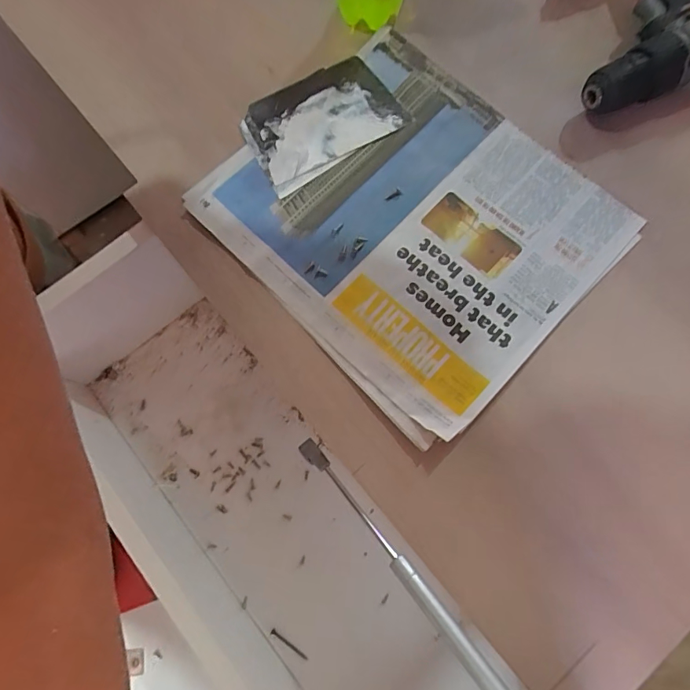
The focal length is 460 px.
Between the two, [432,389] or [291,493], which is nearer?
[432,389]

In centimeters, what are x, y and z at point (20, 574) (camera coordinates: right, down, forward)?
(-13.2, 9.4, 18.8)

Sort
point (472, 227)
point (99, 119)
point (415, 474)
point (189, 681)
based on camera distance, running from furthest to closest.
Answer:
point (189, 681) → point (99, 119) → point (472, 227) → point (415, 474)

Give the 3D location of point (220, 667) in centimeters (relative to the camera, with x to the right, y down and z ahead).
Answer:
(-11.2, 29.0, 41.5)

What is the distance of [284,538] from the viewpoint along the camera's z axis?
52.3 cm

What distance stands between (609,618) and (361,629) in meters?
0.259

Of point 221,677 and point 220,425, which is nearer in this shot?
point 221,677

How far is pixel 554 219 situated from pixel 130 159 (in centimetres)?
39.1

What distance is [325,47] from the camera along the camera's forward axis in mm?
448

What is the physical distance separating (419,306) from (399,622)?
34.7 cm

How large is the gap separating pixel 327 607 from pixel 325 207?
1.380 feet

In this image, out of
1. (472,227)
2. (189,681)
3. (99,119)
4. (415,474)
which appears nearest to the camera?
(415,474)

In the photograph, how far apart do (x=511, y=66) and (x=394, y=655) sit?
0.625m

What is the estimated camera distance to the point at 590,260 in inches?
15.67

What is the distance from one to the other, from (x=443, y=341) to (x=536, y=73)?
0.320m

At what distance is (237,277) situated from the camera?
0.400 meters

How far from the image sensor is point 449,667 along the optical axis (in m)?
0.477

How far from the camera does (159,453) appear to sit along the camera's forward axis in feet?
1.798

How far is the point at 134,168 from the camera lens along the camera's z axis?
43.1cm

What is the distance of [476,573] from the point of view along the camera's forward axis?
34.9 cm

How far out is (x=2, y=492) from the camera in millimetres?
171

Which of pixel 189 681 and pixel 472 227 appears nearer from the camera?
pixel 472 227

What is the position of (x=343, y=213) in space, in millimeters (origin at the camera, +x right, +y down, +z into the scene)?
(-1, -116, 409)
